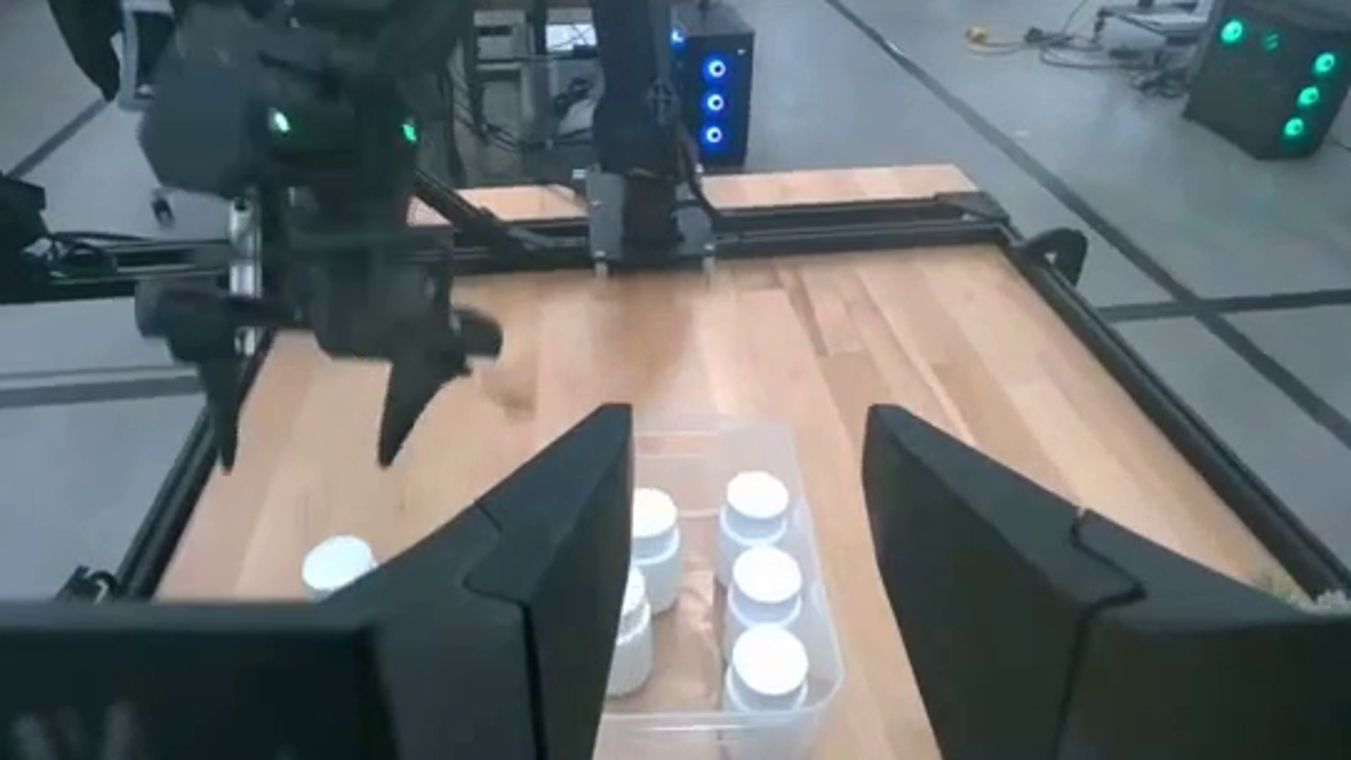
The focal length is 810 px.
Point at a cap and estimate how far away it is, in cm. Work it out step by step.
Position in the image: (768, 664)
Edge pixels: (731, 661), (806, 661)
Size in pixels = 806 - 731 = 75 px
Actual size ≈ 3.6 cm
Depth = focal length * actual size / size in pixels = 810 * 3.6 / 75 = 38.9 cm
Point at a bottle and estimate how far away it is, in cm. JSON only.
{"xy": [659, 544], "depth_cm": 45.2}
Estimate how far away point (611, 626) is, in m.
0.085
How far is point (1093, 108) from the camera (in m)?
3.626
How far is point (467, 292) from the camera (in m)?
0.775
